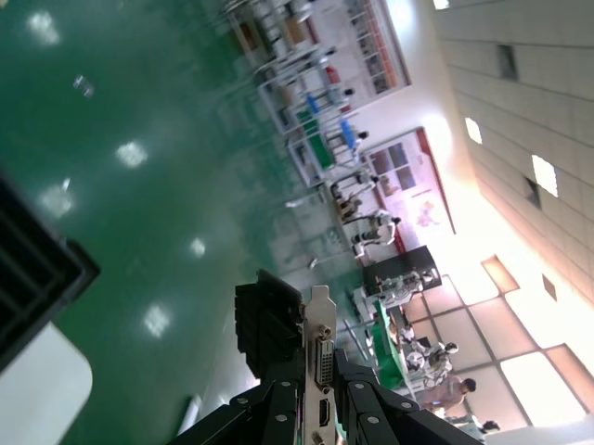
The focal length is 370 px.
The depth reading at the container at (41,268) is 0.5 metres.
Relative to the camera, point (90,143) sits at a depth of 1.9 metres.
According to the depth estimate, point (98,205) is 1.8 metres from the camera.
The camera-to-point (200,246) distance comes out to 2.7 metres.
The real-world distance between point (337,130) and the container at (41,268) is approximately 7.1 metres.
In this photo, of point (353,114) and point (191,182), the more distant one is point (353,114).
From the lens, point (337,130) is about 7.2 metres away.
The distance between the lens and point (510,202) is 7.5 metres.
